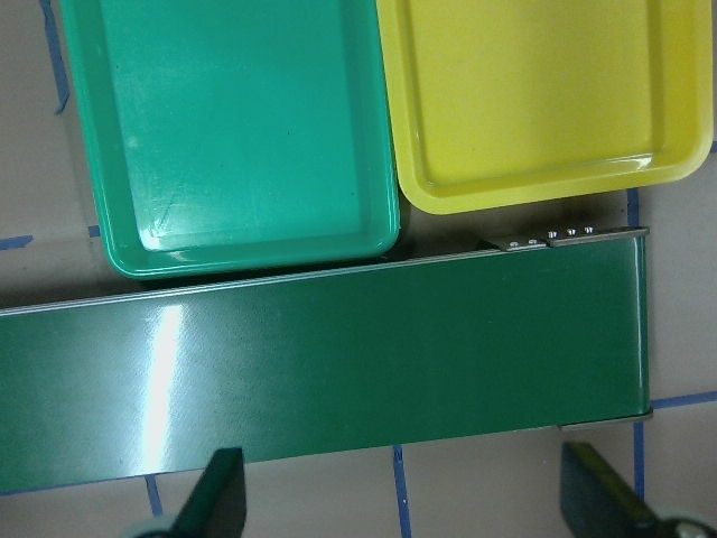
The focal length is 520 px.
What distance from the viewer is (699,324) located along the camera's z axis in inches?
19.35

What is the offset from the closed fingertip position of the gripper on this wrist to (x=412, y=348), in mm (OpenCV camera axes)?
(30, 6, 258)

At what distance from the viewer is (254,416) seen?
428 millimetres

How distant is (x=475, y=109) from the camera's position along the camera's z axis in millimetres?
449

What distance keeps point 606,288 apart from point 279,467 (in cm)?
34.3

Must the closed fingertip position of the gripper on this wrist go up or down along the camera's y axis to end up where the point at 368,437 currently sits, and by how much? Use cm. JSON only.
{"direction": "down", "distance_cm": 8.2}

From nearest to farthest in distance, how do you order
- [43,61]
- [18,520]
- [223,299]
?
[223,299] < [43,61] < [18,520]

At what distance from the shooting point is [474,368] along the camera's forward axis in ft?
1.386

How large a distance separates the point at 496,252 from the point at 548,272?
0.144ft

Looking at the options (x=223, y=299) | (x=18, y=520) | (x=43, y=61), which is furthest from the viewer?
(x=18, y=520)

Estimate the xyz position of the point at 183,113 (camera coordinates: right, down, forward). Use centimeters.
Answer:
(-15.2, -13.3, 44.5)

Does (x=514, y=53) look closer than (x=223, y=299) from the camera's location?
No

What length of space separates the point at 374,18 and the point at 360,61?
3.5 centimetres

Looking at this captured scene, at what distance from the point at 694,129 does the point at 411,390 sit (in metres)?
0.317

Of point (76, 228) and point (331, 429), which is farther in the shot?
point (76, 228)

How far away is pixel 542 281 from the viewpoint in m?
0.410

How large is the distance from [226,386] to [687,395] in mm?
435

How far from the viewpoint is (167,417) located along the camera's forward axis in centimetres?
42.7

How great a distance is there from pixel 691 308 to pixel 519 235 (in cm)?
18.2

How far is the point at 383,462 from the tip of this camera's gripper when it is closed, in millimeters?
376

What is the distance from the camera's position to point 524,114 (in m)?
0.451

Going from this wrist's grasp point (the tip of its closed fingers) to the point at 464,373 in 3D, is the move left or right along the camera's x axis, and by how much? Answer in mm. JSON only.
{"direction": "right", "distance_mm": 72}

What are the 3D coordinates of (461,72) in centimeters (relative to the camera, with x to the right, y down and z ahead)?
(8.5, -16.7, 44.3)

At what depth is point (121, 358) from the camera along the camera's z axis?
1.366 feet

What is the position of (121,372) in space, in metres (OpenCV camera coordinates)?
(-0.193, 0.083, 0.419)

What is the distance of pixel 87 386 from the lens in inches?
16.55

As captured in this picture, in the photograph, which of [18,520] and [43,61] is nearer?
[43,61]
